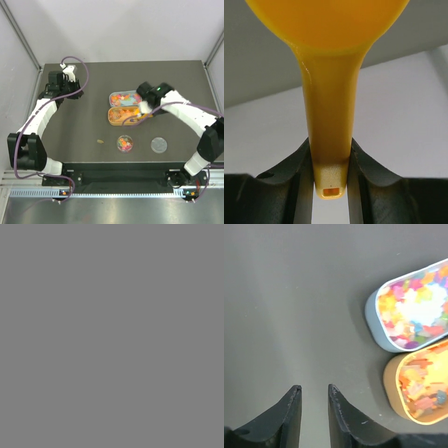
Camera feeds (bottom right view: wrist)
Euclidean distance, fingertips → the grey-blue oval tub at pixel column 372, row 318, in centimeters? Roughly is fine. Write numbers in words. twenty centimetres
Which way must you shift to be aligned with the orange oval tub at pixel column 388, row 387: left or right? right
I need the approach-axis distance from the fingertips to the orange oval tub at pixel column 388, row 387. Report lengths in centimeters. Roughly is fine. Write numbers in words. ten centimetres
